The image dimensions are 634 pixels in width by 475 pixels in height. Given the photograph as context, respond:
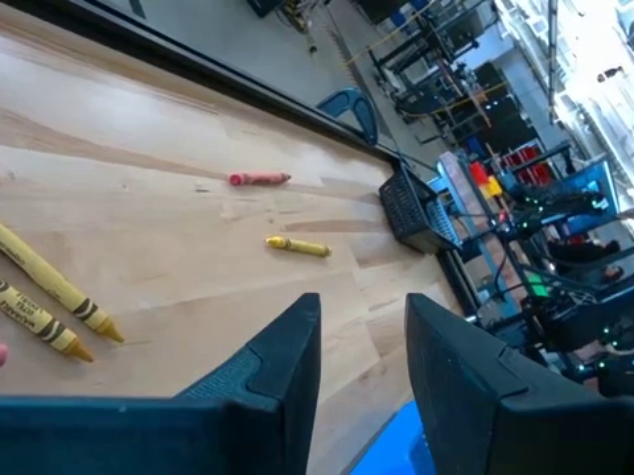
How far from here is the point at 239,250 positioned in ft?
1.014

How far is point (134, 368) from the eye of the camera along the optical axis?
20.2cm

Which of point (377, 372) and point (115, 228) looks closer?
point (115, 228)

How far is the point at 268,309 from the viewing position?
304 millimetres

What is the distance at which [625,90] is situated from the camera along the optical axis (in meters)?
3.906

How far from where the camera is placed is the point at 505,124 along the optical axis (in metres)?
4.444

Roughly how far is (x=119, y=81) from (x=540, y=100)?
4.816m

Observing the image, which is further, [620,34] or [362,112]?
[620,34]

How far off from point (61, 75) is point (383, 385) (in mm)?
337

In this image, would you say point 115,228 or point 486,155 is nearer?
point 115,228

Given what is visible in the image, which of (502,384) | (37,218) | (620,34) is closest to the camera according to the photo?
(502,384)

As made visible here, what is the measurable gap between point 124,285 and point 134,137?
0.105m

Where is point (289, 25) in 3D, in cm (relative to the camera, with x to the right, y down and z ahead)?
(-25.3, -200.7, 405.9)

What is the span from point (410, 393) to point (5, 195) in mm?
368

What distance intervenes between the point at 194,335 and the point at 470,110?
492.0 centimetres

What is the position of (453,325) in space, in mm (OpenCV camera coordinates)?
(27, 17, 83)

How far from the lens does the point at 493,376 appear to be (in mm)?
64

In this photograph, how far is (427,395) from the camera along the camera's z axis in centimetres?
8.6

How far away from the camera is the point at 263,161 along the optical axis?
40.1 cm

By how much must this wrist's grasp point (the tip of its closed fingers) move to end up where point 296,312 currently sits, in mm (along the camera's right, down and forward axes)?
(-18, -4, -17)

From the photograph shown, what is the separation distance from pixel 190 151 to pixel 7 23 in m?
0.123

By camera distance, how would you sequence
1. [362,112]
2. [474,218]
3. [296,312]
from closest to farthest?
[296,312]
[362,112]
[474,218]

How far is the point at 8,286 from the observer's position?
169 millimetres

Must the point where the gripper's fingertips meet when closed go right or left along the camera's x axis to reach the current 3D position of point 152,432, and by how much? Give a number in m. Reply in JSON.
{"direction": "left", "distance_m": 0.027}

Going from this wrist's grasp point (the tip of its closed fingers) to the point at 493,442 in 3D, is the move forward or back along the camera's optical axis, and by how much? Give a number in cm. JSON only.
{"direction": "back", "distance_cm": 4.8}

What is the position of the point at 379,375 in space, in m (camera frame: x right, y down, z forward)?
(0.058, 0.127, 0.390)

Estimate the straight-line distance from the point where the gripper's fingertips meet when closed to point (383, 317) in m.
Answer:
0.357
